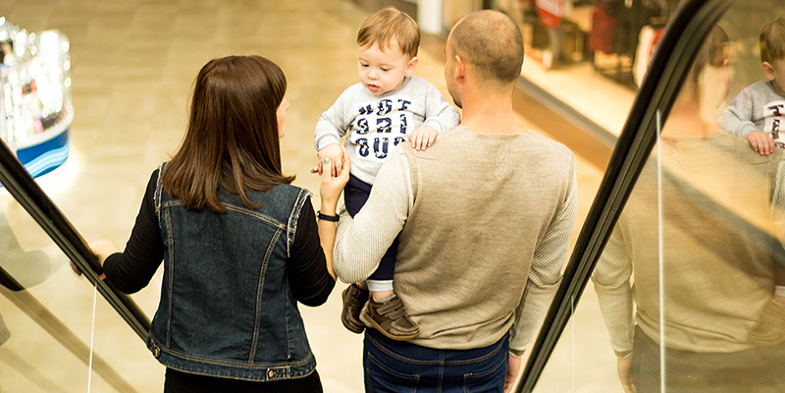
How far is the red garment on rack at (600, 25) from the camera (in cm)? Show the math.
Edge pixels: (605, 3), (599, 51)
Real size ≈ 37.6 cm
Apparent size = √((605 − 599)² + (51 − 3)²) = 48 px
Focal length ≈ 810 px
Depth = focal length × real size / apparent size = 810 × 37.6 / 48 = 634.5 cm
